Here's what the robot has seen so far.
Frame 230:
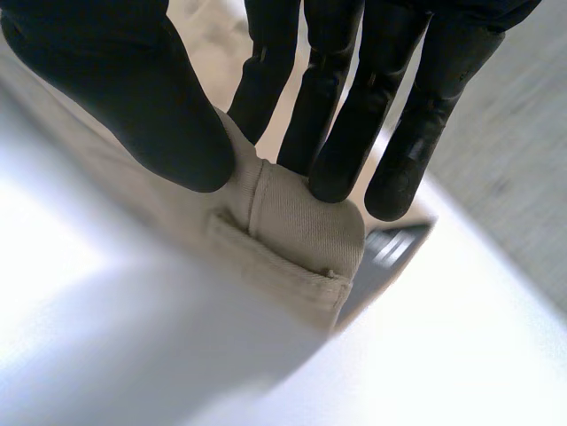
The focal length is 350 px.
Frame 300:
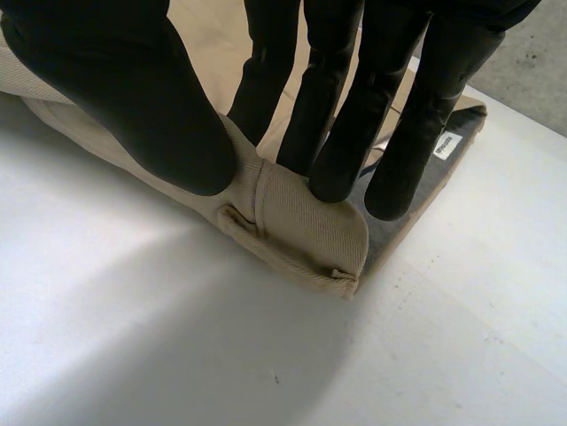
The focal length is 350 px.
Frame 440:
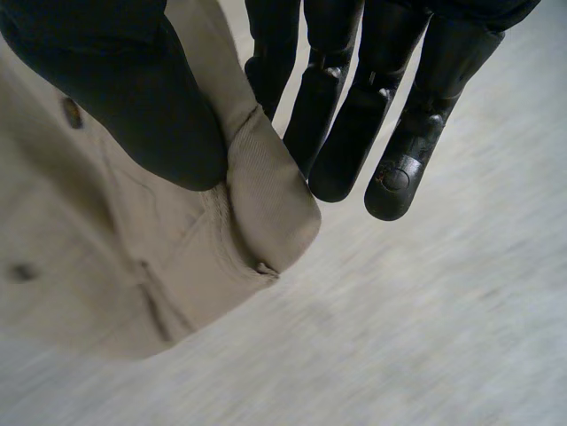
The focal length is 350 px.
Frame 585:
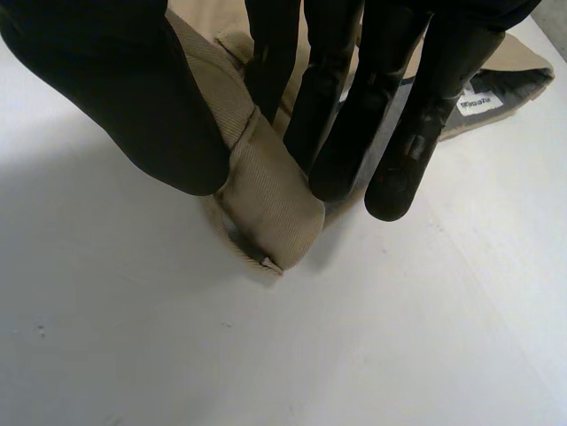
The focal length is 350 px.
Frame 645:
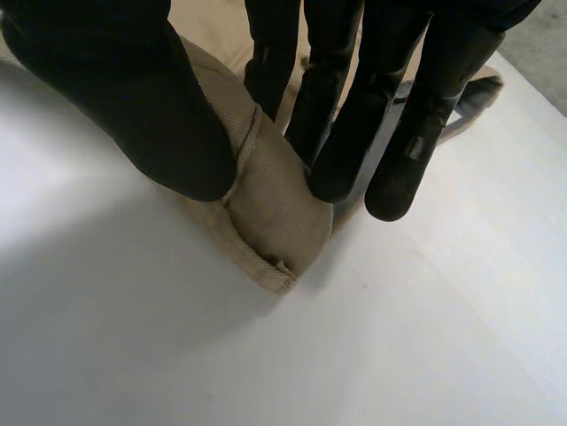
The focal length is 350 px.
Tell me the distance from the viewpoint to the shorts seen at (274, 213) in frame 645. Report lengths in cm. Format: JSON {"estimate_cm": 12.0}
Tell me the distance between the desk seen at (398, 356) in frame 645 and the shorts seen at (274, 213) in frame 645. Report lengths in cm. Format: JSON {"estimate_cm": 9.1}
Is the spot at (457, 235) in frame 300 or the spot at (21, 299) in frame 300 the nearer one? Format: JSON {"estimate": "spot at (21, 299) in frame 300"}
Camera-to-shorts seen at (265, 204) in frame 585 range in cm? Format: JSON {"estimate_cm": 11.6}
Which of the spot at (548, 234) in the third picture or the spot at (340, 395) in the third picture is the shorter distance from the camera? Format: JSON {"estimate": "spot at (340, 395) in the third picture"}
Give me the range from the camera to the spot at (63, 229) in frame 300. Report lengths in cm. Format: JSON {"estimate_cm": 13.5}
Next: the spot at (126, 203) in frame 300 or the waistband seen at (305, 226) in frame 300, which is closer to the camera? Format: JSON {"estimate": "waistband seen at (305, 226) in frame 300"}
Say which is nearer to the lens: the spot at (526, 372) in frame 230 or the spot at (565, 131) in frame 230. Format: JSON {"estimate": "spot at (526, 372) in frame 230"}
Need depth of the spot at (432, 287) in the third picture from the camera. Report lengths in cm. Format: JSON {"estimate_cm": 60.5}
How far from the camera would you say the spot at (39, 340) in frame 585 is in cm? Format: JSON {"estimate_cm": 10.2}
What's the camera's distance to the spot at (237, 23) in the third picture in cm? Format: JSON {"estimate_cm": 66.7}
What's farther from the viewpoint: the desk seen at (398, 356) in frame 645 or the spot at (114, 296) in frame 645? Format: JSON {"estimate": "desk seen at (398, 356) in frame 645"}
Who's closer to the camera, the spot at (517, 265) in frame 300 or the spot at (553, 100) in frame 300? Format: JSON {"estimate": "spot at (517, 265) in frame 300"}
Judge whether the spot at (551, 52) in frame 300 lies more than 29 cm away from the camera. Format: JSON {"estimate": true}
